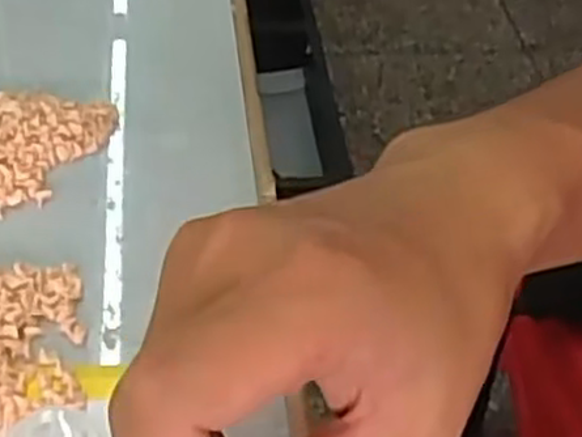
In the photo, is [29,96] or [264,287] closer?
[264,287]

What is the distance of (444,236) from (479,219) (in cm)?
1.7

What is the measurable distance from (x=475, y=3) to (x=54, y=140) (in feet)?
4.95

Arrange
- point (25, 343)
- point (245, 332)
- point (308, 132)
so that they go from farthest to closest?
point (308, 132), point (25, 343), point (245, 332)

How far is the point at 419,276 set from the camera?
23.7cm

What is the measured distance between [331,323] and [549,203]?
3.84 inches

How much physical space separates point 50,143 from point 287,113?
113.3 cm

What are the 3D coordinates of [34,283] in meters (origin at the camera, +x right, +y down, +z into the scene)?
(-0.099, 0.025, 0.355)

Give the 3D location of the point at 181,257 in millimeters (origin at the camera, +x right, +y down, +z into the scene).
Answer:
(-29, 10, 244)

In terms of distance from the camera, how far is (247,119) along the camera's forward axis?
0.45 m

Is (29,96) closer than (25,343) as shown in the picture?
No

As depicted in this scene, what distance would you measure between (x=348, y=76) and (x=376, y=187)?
4.550ft

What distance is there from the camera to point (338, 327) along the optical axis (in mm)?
214

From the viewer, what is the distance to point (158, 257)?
0.38m

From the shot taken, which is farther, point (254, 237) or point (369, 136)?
point (369, 136)

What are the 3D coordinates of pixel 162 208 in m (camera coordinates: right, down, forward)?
(-0.056, -0.004, 0.402)

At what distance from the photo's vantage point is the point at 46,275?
35.9 cm

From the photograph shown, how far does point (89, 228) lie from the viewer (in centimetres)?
38.1

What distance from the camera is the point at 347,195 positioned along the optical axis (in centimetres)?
26.5

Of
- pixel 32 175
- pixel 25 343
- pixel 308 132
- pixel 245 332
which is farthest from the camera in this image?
pixel 308 132

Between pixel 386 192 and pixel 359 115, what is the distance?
1.31 m

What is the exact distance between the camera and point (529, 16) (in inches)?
68.85

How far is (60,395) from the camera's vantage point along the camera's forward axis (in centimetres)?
32.6
